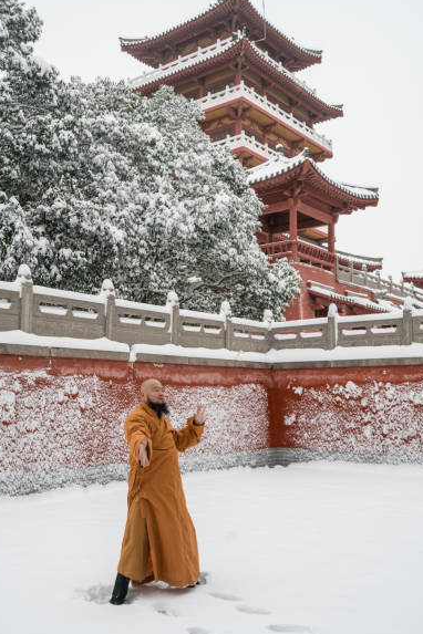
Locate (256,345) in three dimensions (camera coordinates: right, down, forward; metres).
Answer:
(0.95, 0.61, 11.91)

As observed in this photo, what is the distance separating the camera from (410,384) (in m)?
10.4

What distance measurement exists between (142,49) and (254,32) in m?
5.77

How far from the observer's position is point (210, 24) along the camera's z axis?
2682cm

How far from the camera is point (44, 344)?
8115mm

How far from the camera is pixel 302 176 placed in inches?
671

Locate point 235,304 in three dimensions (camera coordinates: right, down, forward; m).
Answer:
(0.55, -0.28, 13.03)

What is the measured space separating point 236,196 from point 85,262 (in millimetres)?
4208

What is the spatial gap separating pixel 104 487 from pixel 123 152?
659 centimetres

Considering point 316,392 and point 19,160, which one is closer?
point 19,160

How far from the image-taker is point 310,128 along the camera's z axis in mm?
28953

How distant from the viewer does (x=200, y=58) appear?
25.0 meters

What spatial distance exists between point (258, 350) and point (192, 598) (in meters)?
8.10

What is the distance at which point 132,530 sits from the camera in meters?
3.96

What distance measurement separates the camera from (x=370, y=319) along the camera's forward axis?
1095 cm

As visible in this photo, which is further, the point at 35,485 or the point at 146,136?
the point at 146,136

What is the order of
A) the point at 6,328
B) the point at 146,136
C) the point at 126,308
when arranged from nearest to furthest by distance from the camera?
the point at 6,328, the point at 126,308, the point at 146,136

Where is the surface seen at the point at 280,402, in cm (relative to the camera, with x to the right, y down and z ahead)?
(147, 182, 1195)

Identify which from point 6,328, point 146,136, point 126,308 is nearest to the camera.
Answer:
point 6,328

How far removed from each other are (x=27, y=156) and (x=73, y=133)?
0.88 meters

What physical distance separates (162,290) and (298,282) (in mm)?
3328

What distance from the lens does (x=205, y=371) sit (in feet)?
35.0

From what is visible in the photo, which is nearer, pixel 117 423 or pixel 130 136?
pixel 117 423
